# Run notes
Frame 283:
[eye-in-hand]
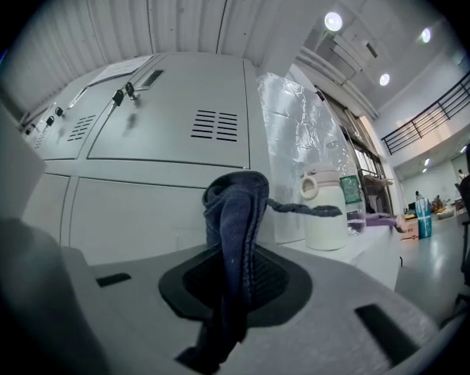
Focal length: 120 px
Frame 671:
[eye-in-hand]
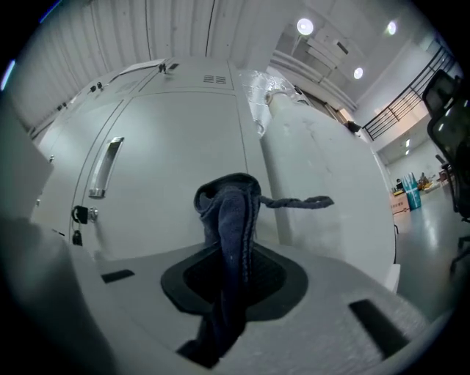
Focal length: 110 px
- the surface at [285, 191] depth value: 16.0 cm
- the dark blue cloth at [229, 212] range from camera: 9.0 cm
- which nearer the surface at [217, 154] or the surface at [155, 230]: the surface at [155, 230]
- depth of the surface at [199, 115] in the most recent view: 18.2 cm
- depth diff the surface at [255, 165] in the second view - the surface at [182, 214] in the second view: 4.8 cm
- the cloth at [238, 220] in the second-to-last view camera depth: 8.7 cm
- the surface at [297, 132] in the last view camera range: 15.5 cm
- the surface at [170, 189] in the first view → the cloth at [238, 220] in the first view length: 9.0 cm
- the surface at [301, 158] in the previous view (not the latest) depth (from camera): 26.0 cm
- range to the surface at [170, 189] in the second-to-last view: 12.6 cm
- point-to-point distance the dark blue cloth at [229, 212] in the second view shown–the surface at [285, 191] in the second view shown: 10.8 cm
